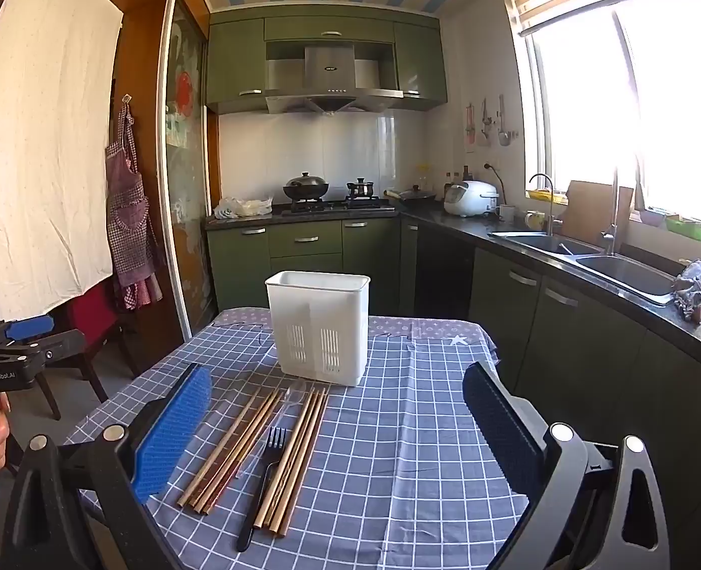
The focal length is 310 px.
Q1. i need the depth for the spot at pixel (x=364, y=147)
1: 2.34 meters
2: 1.34 meters
A1. 1: 2.34 meters

Q2. i need the depth for the spot at pixel (x=473, y=486)
1: 0.47 meters
2: 0.15 meters
3: 0.08 meters
4: 0.26 meters
A2. 4: 0.26 meters

Q3. i need the depth for the spot at pixel (x=261, y=481)
1: 0.28 meters
2: 0.56 meters
A3. 1: 0.28 meters

Q4. i need the depth for the spot at pixel (x=520, y=85)
1: 2.17 meters
2: 1.29 meters
3: 0.46 meters
4: 0.77 meters
A4. 2: 1.29 meters

